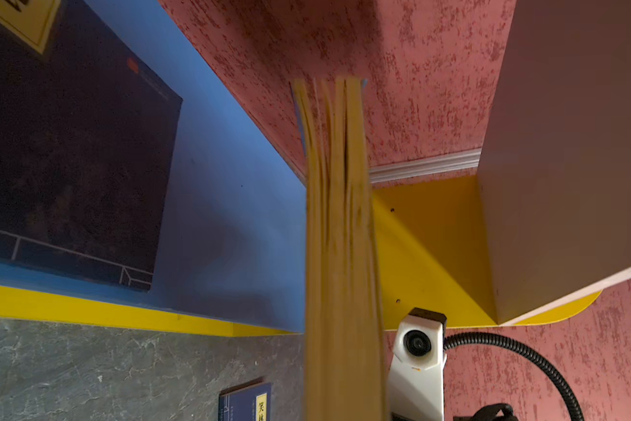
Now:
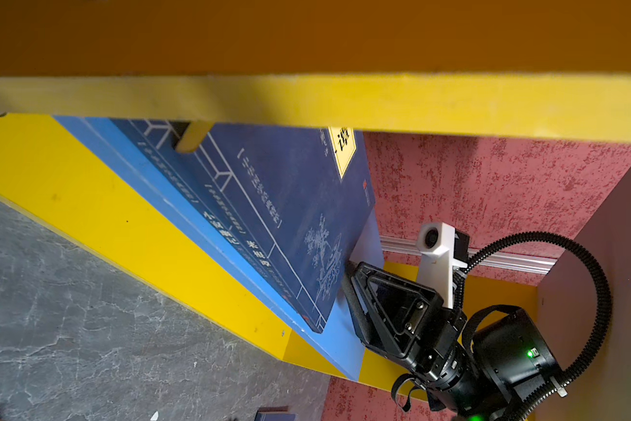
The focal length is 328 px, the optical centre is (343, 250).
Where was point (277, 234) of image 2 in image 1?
moved
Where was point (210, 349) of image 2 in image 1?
[118, 356]
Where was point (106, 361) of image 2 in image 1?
out of view
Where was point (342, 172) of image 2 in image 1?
moved
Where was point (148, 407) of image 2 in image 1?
out of view
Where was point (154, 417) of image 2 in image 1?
out of view
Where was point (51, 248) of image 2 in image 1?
out of view
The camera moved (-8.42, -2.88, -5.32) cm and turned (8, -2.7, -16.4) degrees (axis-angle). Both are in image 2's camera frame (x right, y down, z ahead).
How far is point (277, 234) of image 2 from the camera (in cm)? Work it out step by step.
Same point in image 1: it moved, so can't triangulate
Depth by eye ≈ 18.0 cm
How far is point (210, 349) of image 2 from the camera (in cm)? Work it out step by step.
Same point in image 1: (118, 356)
Lens distortion: small
With the camera's turn undone = (118, 356) rotated by (-8, 2.7, 16.4) degrees = (104, 336)
Parallax in x = 104 - 210 = -106 px
Pixels from centre = 104 - 343 = -239 px
Depth = (focal length · move right - pixels from centre · move ahead) / parallax = (328 · (-8.42) - (-239) · (-5.32)) / (-106) = (-2761.76 - 1271.48) / (-106) = -4033.24 / (-106) = 38.0 cm
